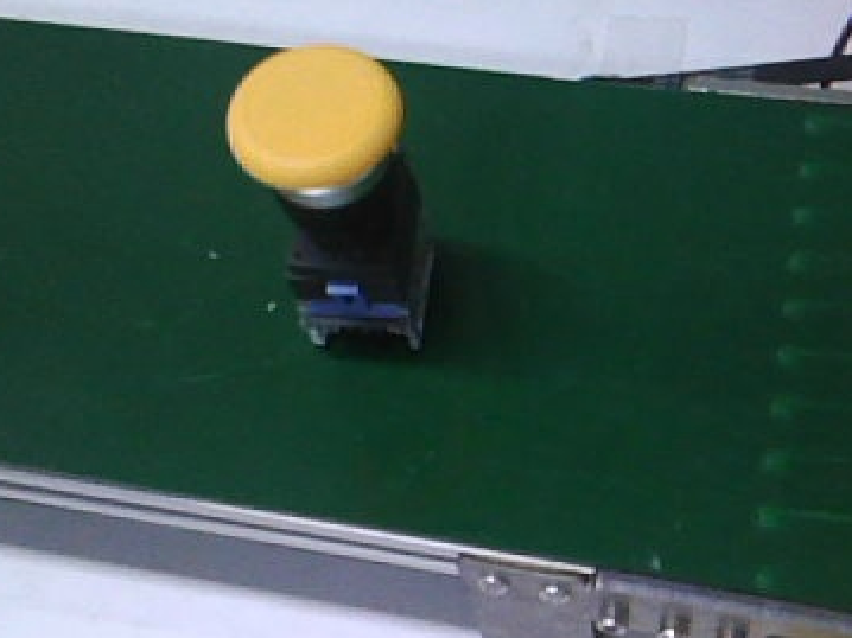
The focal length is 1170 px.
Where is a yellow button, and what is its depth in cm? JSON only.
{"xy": [314, 115], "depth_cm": 24.8}
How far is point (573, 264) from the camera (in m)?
0.318
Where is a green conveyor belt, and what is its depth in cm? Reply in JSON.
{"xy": [13, 257], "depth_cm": 33.5}
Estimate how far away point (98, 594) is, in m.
0.365
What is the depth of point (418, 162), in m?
0.337
